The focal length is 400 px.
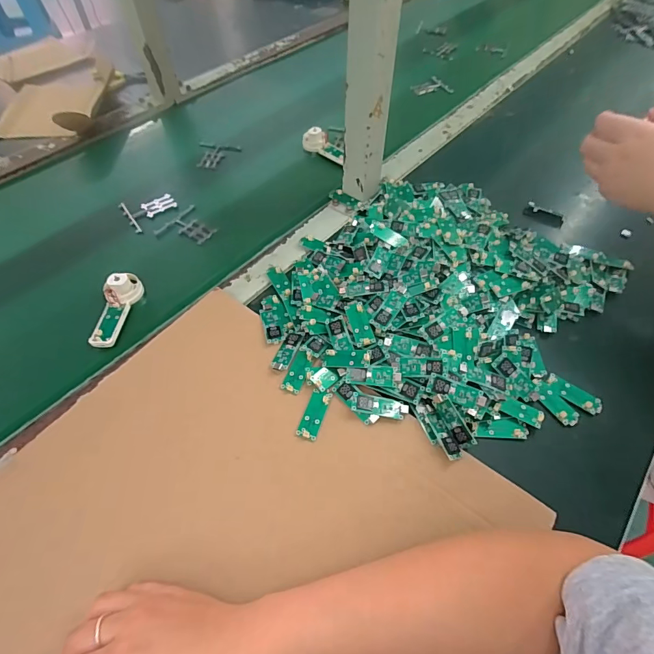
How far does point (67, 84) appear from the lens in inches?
28.77

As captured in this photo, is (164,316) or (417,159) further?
(417,159)

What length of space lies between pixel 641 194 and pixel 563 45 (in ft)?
2.37

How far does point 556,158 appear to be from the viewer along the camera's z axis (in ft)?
2.00

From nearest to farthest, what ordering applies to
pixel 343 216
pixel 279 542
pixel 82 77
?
pixel 279 542
pixel 343 216
pixel 82 77

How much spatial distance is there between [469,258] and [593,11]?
1.01 metres

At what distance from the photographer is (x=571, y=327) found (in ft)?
1.44

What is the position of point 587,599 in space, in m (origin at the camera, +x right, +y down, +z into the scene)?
(0.144, 0.151, 0.221)

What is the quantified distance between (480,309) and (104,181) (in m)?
0.59

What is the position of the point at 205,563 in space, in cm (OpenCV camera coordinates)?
(-9.2, 17.8, 30.1)

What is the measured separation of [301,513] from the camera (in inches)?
12.70

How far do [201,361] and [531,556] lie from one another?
31.3cm

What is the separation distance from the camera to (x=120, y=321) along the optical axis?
0.43 metres

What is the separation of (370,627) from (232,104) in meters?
0.85

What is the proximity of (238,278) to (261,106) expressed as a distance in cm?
53.2

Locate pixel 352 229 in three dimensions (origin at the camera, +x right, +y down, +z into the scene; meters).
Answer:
(0.032, -0.122, 0.501)

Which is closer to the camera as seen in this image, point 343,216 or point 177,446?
point 177,446

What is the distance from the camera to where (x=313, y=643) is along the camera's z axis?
24.1cm

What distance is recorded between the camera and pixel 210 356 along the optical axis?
402mm

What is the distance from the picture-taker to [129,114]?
2.281 feet

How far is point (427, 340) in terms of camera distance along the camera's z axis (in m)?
0.39

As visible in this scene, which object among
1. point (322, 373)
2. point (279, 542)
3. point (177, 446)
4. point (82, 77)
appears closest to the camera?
point (279, 542)

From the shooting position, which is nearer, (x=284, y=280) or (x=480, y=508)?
(x=480, y=508)
